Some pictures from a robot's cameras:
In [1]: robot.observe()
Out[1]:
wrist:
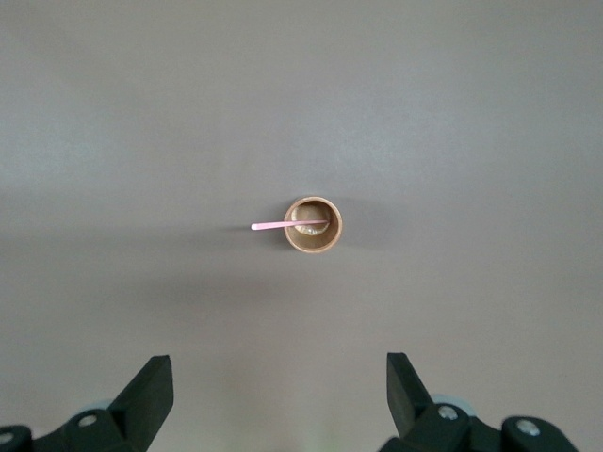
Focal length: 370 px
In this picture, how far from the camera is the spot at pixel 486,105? Depth: 0.598 m.
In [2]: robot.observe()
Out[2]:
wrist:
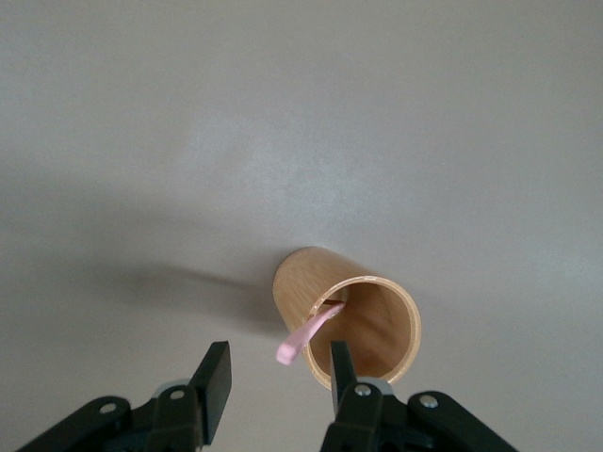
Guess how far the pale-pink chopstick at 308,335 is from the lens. The camera is 0.210 m from the pale-pink chopstick at 308,335.
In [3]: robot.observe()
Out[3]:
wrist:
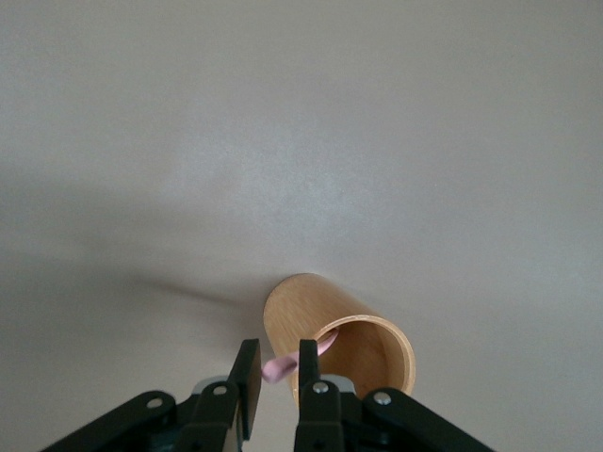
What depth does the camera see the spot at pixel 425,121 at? Its depth is about 0.344 m.
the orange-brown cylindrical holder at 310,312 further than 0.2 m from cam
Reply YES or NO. YES
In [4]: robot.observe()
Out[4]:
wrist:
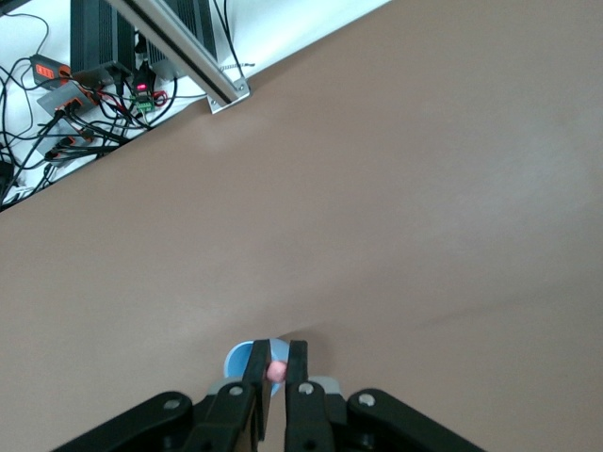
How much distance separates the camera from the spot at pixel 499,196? Approximately 0.516 m.
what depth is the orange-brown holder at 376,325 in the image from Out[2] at Roughly 0.278 m from the viewpoint.
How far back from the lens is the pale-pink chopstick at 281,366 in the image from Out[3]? Roughly 0.193 m from the viewpoint.
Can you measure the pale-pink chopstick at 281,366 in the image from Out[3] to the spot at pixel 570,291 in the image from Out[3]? Somewhere around 0.377 m.
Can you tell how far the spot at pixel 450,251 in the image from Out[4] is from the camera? Close to 0.523 m.
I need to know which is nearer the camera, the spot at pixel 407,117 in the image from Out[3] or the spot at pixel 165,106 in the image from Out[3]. the spot at pixel 165,106 in the image from Out[3]
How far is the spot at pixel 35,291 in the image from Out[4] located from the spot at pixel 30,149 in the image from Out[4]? They're about 0.312 m apart.
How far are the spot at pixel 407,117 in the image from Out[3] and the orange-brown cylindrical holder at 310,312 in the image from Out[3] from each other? Estimated: 0.209 m.
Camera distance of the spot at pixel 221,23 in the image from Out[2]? 0.301 m from the camera.
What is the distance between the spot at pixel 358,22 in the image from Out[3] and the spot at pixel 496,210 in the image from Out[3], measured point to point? 0.228 m
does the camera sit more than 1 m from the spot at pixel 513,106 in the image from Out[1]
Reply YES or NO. NO
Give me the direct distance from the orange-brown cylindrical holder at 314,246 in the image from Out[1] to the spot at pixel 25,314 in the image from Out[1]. Roughly 0.549 m in a straight line.
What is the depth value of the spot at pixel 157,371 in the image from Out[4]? 0.625 m, roughly.
